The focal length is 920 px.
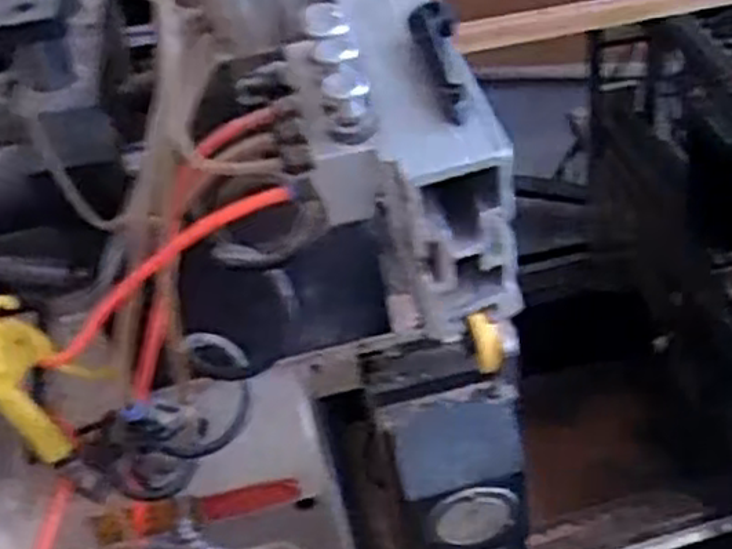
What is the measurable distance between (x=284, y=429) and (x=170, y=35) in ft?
1.22

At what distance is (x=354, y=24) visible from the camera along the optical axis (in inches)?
20.59

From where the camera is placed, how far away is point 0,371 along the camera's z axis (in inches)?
28.28

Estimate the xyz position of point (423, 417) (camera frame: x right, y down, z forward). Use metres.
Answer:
(0.052, 0.123, 0.797)

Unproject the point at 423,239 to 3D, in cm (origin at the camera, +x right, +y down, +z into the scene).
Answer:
(2.8, -1.6, 42.4)

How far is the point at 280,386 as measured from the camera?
786mm

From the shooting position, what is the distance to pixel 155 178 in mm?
586

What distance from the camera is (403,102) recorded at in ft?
1.45

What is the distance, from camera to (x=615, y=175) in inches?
68.93

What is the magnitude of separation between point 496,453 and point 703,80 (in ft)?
2.38

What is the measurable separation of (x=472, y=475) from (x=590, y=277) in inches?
40.72

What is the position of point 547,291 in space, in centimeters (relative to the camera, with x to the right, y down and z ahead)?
(35.9, 3.3, 177.3)

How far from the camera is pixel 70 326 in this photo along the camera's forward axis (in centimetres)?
99.4

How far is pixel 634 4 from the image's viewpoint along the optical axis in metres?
1.05

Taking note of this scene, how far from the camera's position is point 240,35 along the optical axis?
57.5 cm
